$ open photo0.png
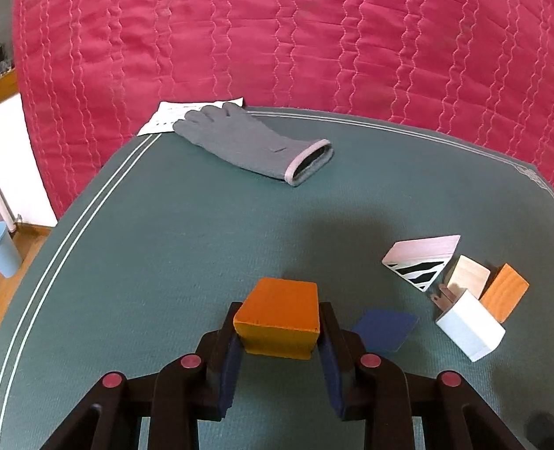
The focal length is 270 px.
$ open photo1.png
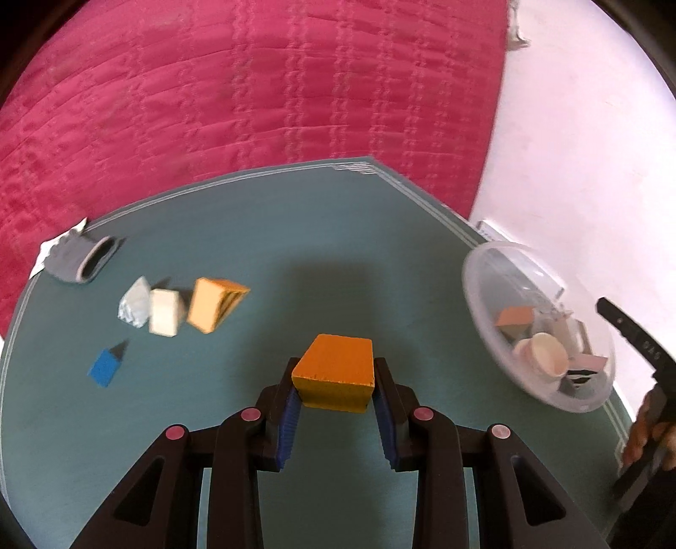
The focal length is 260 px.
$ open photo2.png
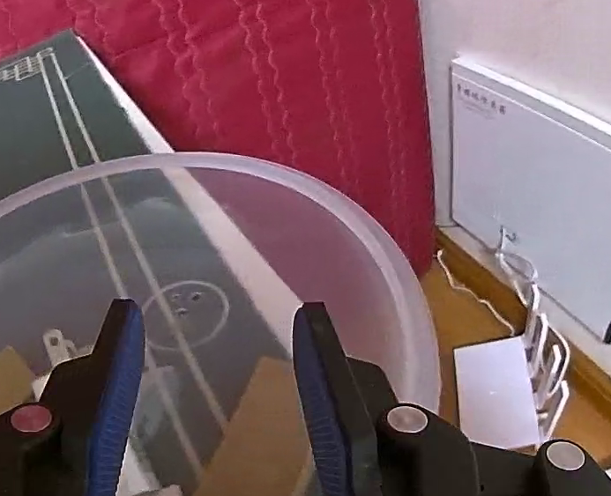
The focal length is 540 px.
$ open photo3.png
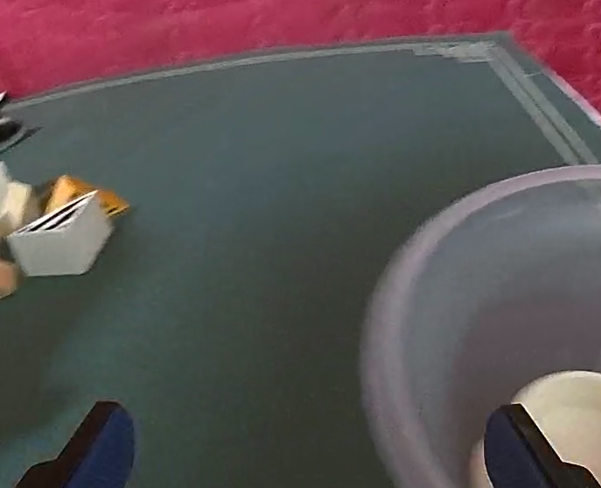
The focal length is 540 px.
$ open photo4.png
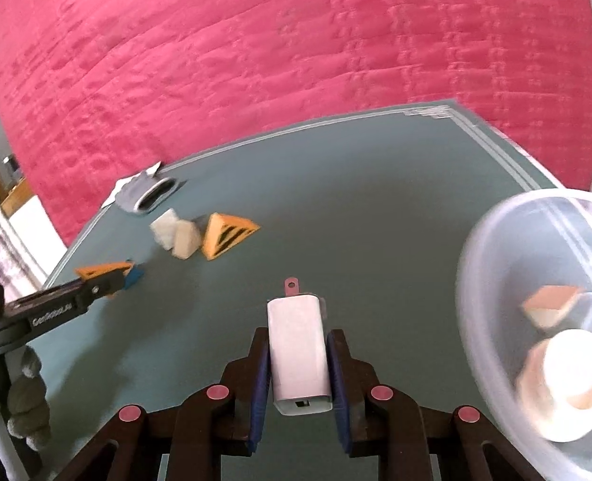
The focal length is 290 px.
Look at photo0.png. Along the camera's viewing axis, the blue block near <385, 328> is 14.1cm out.
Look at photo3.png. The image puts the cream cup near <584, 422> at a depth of 14.6cm.
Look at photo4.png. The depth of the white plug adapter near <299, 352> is 9.9cm.
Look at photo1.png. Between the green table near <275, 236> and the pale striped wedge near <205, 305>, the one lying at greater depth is the green table.
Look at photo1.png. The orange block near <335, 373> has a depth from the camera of 9.5cm.
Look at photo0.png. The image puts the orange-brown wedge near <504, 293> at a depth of 15.3cm.
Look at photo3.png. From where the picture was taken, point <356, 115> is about 40.7cm away.
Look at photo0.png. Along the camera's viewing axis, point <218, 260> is 19.2cm out.
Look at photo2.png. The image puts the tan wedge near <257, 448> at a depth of 15.6cm.
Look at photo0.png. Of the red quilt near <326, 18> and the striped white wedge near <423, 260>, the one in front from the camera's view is the striped white wedge.
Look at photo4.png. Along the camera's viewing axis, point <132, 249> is 35.6cm out.
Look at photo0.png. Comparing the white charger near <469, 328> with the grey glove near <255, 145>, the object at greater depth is the grey glove.
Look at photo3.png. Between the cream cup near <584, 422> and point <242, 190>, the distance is 24.3cm.
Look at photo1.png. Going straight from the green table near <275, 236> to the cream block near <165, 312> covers 15.8cm.
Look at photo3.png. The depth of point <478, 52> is 50.6cm.
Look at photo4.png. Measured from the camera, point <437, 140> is 34.9cm away.
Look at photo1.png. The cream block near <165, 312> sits 19.0cm from the camera.
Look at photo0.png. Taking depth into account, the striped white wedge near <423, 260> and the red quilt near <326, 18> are 37.7cm apart.
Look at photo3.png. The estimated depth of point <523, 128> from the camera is 36.0cm.
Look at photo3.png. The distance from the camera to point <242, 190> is 33.5cm.
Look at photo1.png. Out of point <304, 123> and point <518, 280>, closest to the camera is point <518, 280>.
